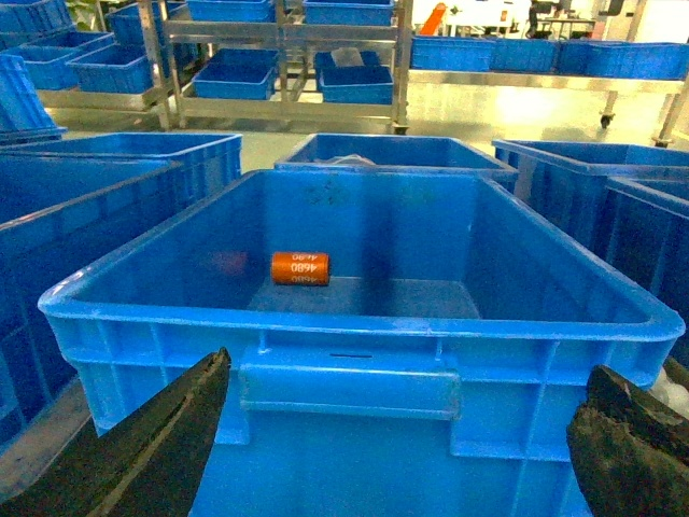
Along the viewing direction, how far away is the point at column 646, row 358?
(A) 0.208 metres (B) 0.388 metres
A
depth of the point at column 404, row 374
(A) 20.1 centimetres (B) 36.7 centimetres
A
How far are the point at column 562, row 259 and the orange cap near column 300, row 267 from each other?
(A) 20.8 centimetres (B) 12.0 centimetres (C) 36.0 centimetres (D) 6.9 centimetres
C
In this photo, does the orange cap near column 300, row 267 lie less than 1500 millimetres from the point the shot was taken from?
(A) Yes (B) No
A
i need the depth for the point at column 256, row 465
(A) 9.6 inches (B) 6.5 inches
A
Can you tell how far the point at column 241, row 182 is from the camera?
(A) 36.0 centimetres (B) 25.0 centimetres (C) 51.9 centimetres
C
